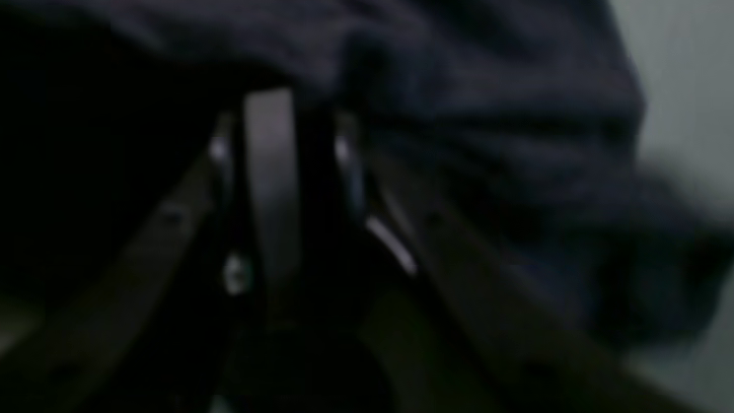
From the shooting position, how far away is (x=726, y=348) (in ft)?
0.60

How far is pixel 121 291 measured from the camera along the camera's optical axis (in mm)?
67

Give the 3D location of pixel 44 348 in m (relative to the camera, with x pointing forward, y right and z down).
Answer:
(0.058, -0.035, 0.016)

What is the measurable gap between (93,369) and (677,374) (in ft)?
0.57

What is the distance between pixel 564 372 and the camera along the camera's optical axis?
60 mm

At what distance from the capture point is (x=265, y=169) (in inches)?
3.94

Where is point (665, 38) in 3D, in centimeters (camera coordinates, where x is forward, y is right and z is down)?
(20.3, 10.3, -5.9)

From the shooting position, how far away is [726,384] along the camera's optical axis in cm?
18.3

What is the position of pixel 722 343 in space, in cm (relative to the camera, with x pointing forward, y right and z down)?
(18.2, 10.6, 4.1)

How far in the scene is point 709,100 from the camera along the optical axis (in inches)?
7.80

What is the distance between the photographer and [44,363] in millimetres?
56

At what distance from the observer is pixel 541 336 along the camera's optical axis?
0.07 meters

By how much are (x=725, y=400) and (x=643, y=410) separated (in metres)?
0.15

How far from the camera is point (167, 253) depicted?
0.244ft
